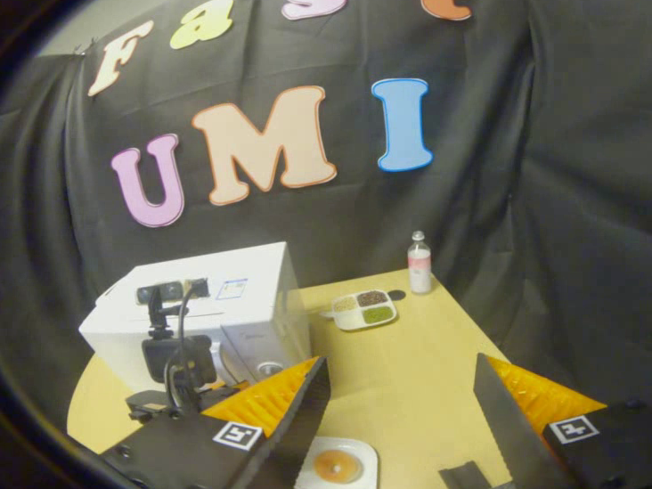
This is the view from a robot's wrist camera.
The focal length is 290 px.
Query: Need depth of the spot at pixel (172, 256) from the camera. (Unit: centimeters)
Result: 78.0 cm
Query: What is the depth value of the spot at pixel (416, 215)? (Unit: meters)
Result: 0.785 m
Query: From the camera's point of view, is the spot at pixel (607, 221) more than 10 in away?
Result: Yes
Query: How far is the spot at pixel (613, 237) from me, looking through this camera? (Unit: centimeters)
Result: 40.3 cm
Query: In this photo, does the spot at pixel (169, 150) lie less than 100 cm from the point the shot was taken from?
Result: Yes
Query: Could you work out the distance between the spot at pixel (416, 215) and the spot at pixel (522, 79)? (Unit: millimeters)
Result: 614 mm
